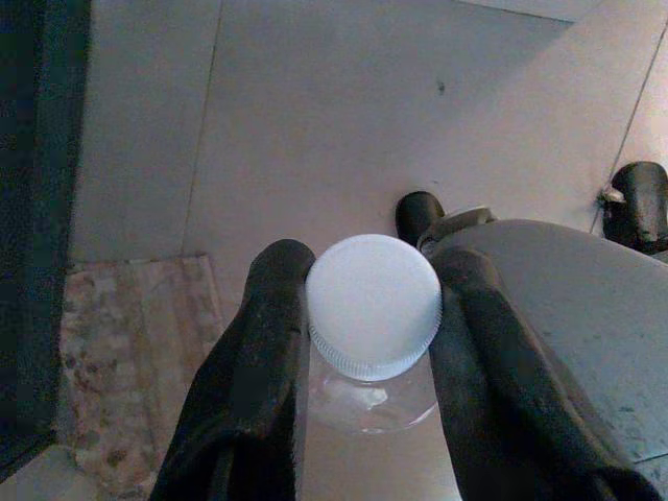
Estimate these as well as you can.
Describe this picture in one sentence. A black two-fingered gripper is around a clear bottle with a white cap, seen from above over a light tiled floor.
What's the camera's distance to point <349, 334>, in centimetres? 8.4 centimeters
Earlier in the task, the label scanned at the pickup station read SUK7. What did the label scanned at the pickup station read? It read SUK7.
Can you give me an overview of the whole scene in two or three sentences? The camera looks down past two dark gripper fingers at a transparent bottle with a ribbed white cap. Below is a pale tiled floor, with a patterned mat on the left beside a dark vertical edge. On the right is a smooth grey surface with dark, rounded wheel-like parts near it.
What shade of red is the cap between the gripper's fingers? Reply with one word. White
